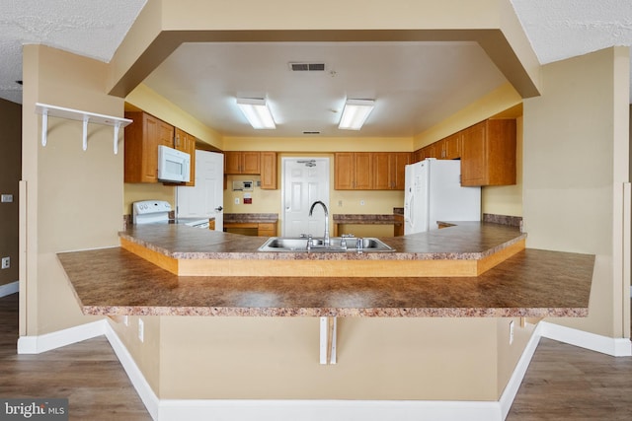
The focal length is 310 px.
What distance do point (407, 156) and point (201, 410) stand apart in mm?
5199

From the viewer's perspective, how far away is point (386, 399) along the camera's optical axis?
70.2 inches

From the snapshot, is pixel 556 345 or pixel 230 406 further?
pixel 556 345

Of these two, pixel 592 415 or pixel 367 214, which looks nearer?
pixel 592 415

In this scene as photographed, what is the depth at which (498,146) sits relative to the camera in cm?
348

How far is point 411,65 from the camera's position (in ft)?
9.05

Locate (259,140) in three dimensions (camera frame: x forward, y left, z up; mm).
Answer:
(5875, 1071, 1322)

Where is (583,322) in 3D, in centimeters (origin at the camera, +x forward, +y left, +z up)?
(262, -225, -95)

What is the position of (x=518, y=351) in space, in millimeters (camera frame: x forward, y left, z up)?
(2115, -1378, -959)

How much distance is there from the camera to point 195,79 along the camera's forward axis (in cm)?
309

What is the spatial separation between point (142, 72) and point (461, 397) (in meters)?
3.10

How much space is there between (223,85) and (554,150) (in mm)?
3192

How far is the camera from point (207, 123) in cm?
486

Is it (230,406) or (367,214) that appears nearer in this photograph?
(230,406)

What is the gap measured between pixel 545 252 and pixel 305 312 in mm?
2379

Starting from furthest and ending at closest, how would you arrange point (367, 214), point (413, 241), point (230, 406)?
point (367, 214) → point (413, 241) → point (230, 406)

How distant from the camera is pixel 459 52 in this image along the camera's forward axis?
2.52 m

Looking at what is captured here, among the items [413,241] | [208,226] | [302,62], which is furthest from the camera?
[208,226]

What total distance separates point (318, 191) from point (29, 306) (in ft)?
14.7

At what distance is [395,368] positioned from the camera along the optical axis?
70.4 inches

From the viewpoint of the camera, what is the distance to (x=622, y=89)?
241 centimetres

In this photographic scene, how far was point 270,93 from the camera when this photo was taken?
3455 millimetres

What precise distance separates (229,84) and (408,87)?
6.12 ft
